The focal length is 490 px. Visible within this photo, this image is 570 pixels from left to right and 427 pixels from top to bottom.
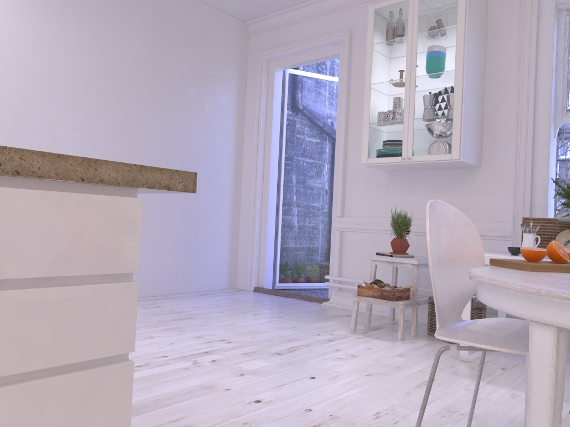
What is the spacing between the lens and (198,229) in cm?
501

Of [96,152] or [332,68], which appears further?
[332,68]

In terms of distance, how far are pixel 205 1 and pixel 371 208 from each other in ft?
8.81

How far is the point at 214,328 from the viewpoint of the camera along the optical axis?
3353 mm

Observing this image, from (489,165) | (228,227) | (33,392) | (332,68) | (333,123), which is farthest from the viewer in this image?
(332,68)

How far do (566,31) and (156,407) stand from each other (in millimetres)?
3626

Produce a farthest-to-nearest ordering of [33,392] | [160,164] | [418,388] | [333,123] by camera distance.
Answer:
[333,123] → [160,164] → [418,388] → [33,392]

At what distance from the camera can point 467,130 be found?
11.6 feet

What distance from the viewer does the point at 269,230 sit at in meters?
5.26

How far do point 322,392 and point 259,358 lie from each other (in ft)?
1.87

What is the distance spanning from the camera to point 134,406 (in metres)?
1.92

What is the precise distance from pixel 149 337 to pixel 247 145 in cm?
286

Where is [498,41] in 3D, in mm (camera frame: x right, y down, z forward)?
(1600, -1292, 3701)

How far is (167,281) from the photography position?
4739 millimetres

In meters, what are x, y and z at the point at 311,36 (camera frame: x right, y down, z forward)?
(0.27, -1.75, 4.88)

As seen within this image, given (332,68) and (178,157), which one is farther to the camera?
(332,68)

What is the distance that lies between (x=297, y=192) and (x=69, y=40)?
8.76ft

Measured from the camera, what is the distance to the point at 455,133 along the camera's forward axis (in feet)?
11.4

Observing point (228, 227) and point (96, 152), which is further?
point (228, 227)

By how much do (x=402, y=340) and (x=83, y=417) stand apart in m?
2.68

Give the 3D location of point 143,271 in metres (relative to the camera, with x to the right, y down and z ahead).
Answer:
(-1.30, 0.53, 4.54)

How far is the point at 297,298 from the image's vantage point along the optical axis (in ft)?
15.8

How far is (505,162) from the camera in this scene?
3628mm
